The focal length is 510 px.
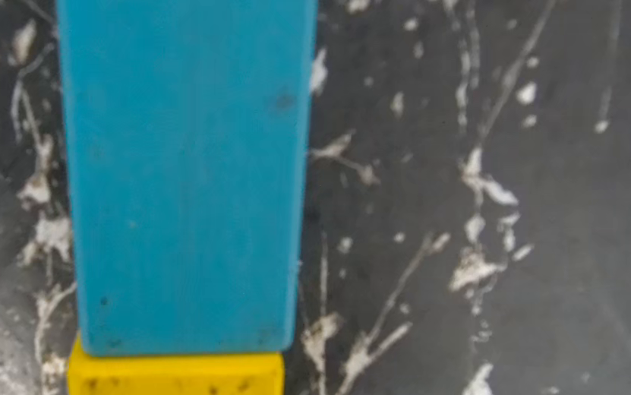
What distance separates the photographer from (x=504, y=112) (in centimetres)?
8.6

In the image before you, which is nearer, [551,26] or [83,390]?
[83,390]

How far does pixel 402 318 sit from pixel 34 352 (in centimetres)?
6.2

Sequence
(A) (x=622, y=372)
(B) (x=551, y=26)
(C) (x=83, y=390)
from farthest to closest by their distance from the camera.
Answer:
(A) (x=622, y=372), (B) (x=551, y=26), (C) (x=83, y=390)

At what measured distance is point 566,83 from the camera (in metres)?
0.088

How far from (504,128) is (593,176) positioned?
1.7 cm

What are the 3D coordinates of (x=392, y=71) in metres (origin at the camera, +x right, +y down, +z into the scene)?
(0.010, -0.017, 0.080)

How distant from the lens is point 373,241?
0.086m

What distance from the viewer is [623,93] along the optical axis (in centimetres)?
9.1

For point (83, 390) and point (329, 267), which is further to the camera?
point (329, 267)

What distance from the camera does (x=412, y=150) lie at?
0.276 feet

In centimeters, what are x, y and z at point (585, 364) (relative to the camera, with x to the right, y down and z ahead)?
(4.6, 2.8, 10.4)

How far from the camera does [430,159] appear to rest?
8.5 cm

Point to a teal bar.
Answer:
(184, 42)

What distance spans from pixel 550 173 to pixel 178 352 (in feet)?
0.207

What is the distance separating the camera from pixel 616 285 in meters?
0.101

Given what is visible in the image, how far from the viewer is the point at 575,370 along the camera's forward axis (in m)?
0.104
